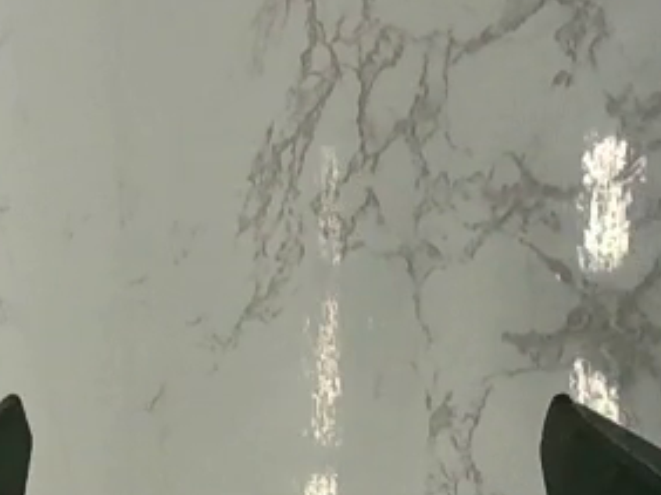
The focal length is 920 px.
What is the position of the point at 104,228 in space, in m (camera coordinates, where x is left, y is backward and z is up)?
(0.070, -0.282, 0.006)

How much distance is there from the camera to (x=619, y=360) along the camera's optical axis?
0.186 meters

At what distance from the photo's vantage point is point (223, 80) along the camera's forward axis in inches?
9.72

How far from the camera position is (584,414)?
0.136 meters

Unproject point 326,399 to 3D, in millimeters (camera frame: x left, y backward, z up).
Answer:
(1, -233, -39)

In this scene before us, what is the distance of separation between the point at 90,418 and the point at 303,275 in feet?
0.345

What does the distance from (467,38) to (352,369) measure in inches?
3.28

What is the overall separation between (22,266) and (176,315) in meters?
0.078

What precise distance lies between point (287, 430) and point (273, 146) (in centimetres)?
7.5

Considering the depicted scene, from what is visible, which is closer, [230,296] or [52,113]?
[230,296]

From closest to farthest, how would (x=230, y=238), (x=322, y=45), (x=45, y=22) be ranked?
(x=322, y=45) < (x=230, y=238) < (x=45, y=22)

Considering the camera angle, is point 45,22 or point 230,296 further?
point 45,22

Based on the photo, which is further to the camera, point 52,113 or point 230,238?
point 52,113

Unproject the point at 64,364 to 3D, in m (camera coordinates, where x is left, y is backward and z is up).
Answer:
(0.089, -0.301, -0.039)

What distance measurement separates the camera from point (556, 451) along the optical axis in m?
0.146

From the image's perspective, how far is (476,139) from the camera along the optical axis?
7.97 inches

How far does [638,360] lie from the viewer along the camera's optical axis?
18.4 centimetres

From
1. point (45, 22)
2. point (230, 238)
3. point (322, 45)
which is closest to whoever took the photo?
point (322, 45)

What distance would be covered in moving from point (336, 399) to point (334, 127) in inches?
2.68

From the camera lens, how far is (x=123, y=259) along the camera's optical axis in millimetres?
278

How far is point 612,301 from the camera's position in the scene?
0.187m

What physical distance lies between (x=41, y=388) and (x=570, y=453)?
0.221m

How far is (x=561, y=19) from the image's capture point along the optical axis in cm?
18.9
